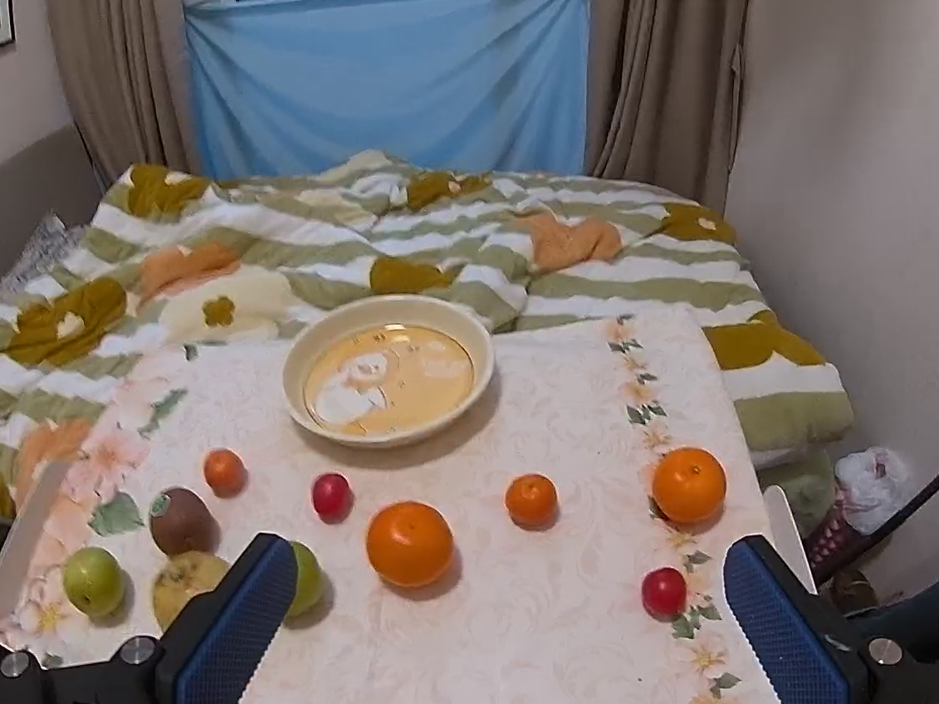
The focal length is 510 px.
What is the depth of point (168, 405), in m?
0.448
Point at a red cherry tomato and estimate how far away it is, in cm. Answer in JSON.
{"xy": [665, 584], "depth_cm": 31.1}
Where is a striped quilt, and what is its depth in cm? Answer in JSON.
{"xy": [181, 258], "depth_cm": 90.0}
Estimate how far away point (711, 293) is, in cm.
92.0
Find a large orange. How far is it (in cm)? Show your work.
Location: (407, 535)
Edges: (409, 501), (409, 587)
Apparent span = 587 − 501 = 86 px
Actual span ≈ 5.7 cm
Depth = focal length × actual span / apparent span = 510 × 5.7 / 86 = 33.8 cm
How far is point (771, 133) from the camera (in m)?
1.043
